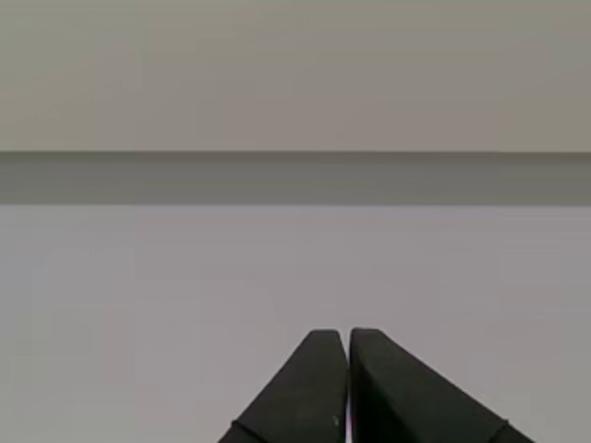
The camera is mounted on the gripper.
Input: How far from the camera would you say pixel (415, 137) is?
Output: approx. 18.0 in
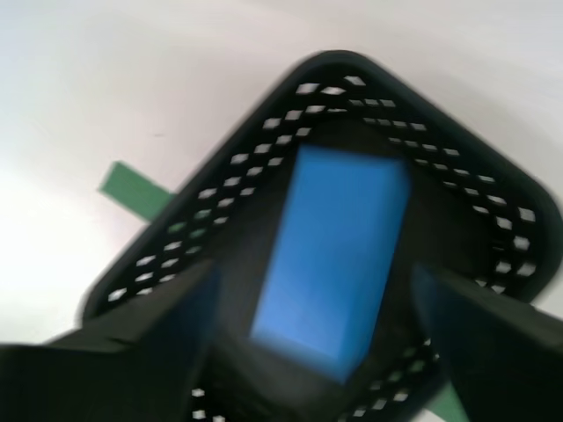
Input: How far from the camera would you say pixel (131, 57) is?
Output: approx. 9.6 in
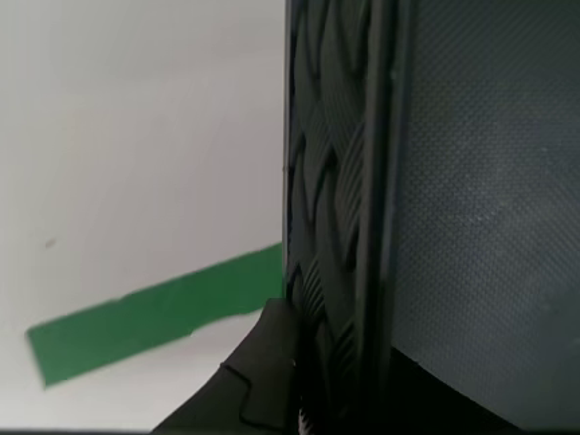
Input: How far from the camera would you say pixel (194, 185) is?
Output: approx. 8.2 in
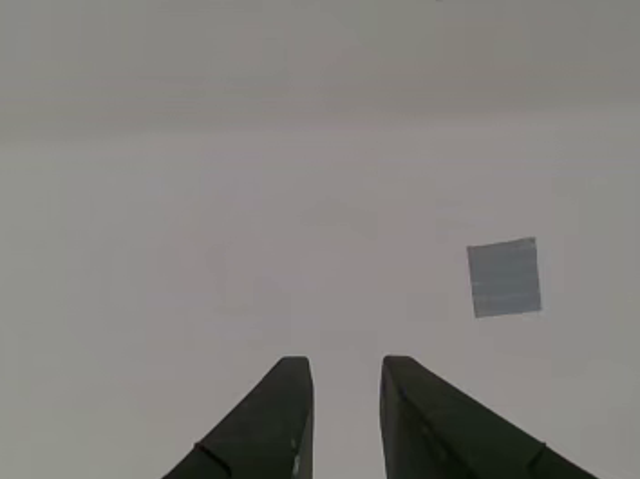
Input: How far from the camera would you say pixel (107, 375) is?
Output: approx. 7.9 in
